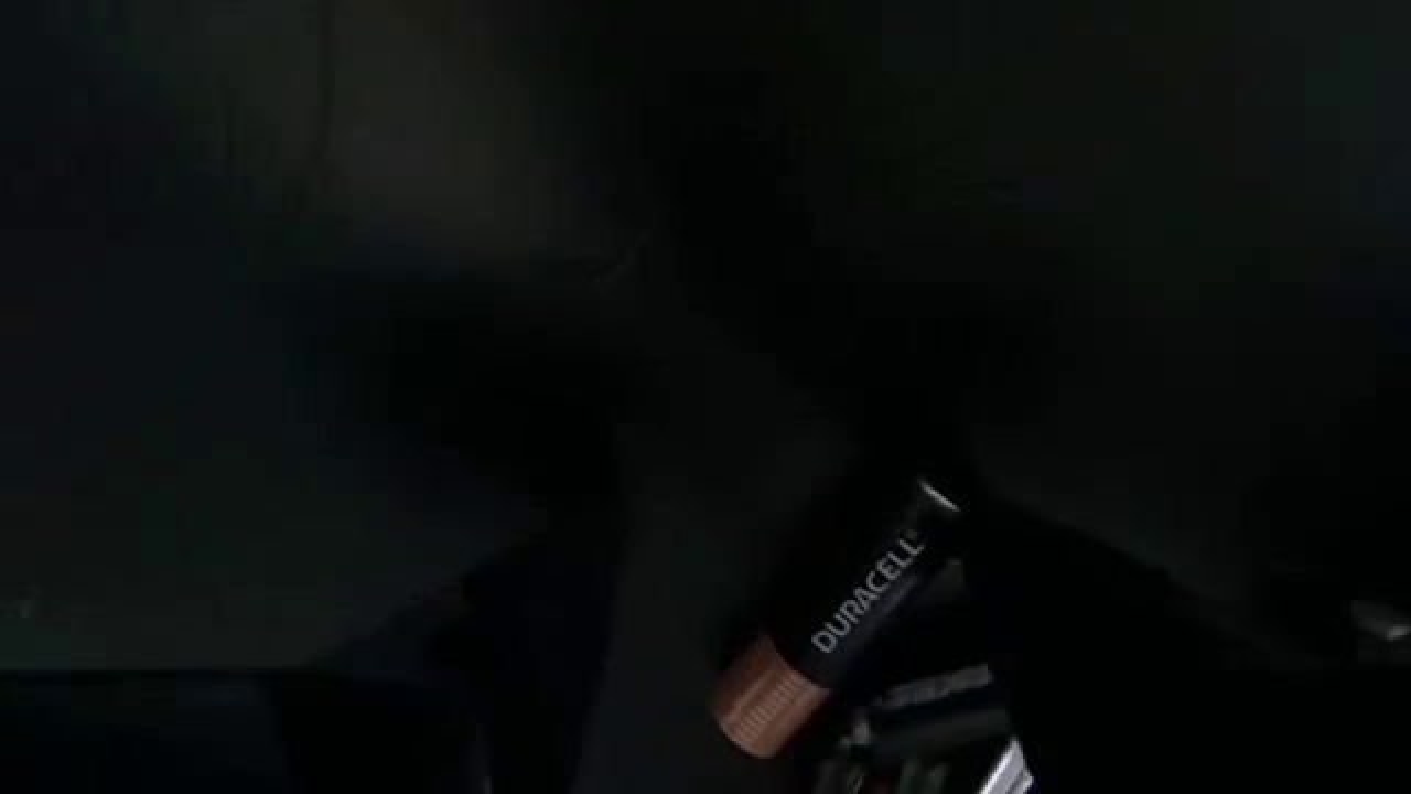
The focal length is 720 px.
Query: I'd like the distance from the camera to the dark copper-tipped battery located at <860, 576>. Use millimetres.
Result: 107 millimetres
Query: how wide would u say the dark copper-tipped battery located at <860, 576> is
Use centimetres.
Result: 1.5 centimetres
